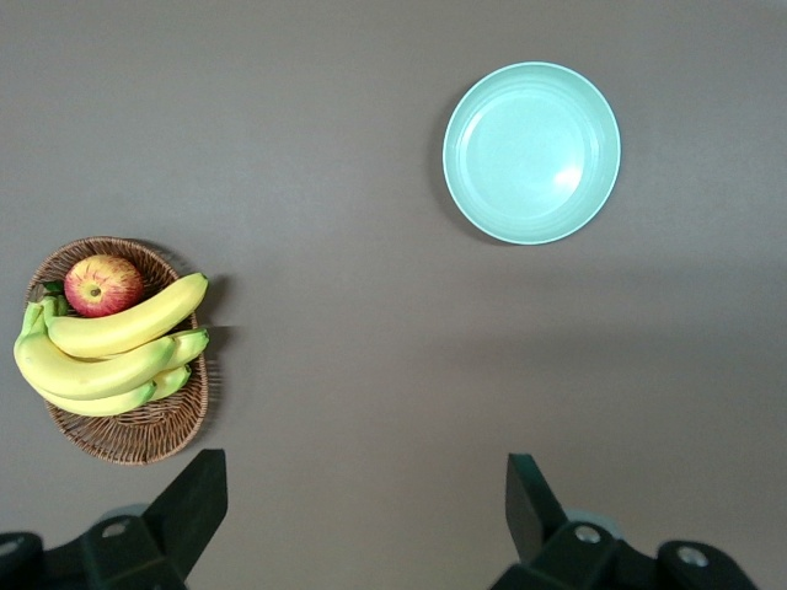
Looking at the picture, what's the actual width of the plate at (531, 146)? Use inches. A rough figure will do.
I'd estimate 8 inches.

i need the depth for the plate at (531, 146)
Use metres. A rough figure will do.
It's about 0.55 metres away.

